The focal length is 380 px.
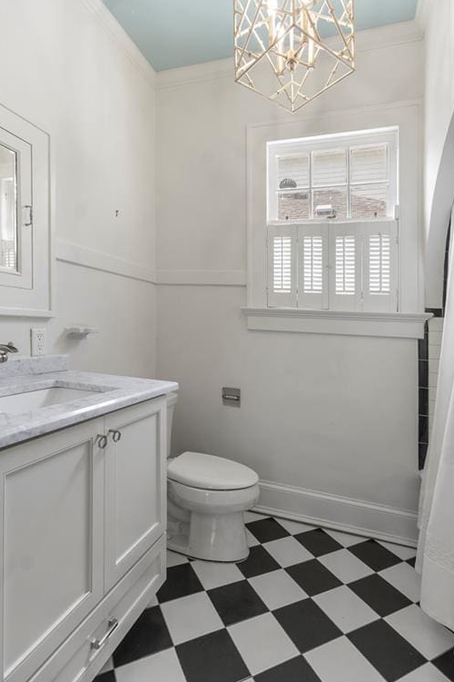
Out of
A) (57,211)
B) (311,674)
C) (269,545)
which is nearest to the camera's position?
(311,674)

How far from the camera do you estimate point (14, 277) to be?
1.43 meters

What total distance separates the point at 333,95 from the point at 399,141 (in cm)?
45

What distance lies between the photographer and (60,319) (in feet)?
5.49

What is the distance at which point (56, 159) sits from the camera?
5.34ft

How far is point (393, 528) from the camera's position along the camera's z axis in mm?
2014

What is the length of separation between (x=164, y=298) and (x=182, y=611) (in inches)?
66.1

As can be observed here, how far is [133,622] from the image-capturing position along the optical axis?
1.29 metres

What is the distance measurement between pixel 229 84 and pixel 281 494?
246cm

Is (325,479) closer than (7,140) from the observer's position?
No

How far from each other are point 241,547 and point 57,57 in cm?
237

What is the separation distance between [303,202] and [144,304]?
44.8 inches

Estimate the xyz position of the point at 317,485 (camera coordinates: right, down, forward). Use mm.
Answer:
(518, 827, 2176)

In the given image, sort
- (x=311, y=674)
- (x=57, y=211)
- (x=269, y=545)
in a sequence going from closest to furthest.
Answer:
1. (x=311, y=674)
2. (x=57, y=211)
3. (x=269, y=545)

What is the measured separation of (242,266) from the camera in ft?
7.48

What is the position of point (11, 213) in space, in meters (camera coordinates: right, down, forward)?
(-0.81, -0.48, 1.42)

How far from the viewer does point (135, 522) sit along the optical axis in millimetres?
1272

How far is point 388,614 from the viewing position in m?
1.50

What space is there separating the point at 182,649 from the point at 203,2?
2.74 metres

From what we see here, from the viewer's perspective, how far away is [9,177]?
1407mm

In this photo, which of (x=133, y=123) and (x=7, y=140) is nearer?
(x=7, y=140)

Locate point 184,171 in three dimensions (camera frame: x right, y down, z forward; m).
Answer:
(-0.27, -1.07, 2.39)

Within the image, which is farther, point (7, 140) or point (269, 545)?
point (269, 545)
